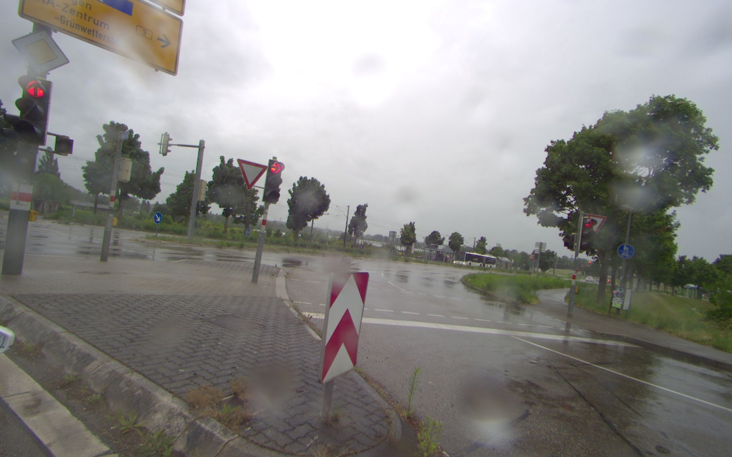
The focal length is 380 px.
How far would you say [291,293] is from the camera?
977 centimetres

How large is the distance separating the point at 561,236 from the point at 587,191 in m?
11.3

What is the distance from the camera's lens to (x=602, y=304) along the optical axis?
16.8m

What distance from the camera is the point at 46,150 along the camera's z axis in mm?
7144

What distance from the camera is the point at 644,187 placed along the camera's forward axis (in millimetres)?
15831

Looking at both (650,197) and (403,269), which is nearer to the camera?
(650,197)

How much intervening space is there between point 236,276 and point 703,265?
101789mm

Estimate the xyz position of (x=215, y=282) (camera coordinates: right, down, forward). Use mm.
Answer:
(-3806, 1058, 9449)

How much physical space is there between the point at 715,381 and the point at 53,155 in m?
13.0

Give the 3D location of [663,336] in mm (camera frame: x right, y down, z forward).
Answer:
(8978, 2846, 11406)

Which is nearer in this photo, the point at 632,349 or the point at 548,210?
the point at 632,349

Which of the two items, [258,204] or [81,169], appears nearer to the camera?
[81,169]

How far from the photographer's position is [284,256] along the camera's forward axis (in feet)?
72.2

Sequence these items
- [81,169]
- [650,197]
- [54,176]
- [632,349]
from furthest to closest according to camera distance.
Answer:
[81,169] → [650,197] → [632,349] → [54,176]

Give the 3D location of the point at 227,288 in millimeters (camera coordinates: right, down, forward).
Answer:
(-3331, 1143, 8952)

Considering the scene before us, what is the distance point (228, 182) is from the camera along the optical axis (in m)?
42.4

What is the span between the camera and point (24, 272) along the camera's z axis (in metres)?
7.20

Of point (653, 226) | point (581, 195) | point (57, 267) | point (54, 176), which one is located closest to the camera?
point (54, 176)

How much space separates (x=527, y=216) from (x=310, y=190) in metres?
33.5

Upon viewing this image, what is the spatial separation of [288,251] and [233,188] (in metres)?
21.3

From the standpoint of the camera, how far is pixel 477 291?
1904cm

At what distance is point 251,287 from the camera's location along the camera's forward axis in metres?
9.68

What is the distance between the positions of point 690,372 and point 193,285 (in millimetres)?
10387
